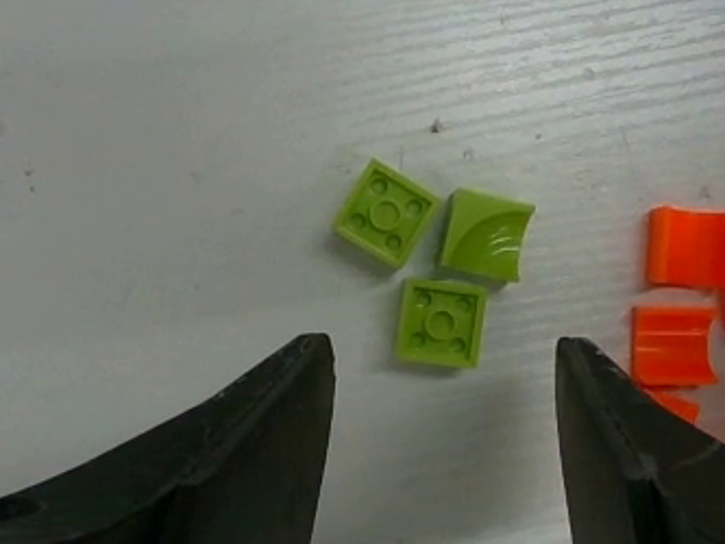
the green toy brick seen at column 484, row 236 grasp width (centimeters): 1.6
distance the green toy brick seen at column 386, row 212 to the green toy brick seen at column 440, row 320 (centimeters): 2.4
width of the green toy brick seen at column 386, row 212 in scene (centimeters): 1.6
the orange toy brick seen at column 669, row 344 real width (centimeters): 1.6
